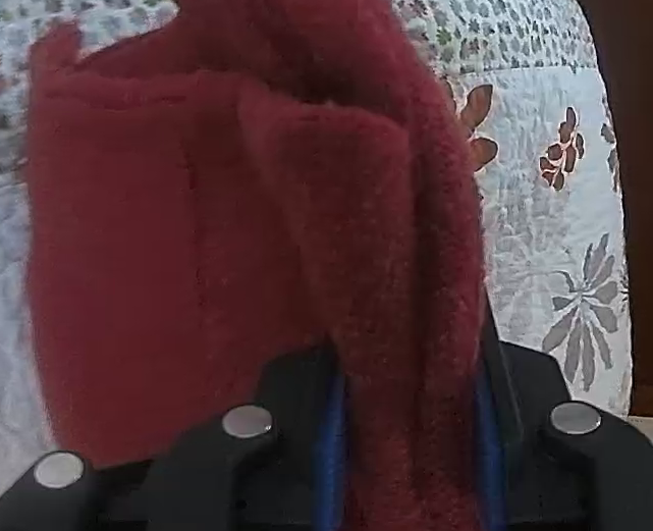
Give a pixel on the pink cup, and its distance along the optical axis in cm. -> This photo doesn't show any pink cup.
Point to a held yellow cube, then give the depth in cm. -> This image doesn't seem to have a held yellow cube in it.
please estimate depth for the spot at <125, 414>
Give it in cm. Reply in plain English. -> Depth: 13 centimeters.
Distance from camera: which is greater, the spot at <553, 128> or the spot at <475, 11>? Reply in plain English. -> The spot at <553, 128> is further away.
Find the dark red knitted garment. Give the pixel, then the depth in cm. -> <247, 219>, 11 centimeters
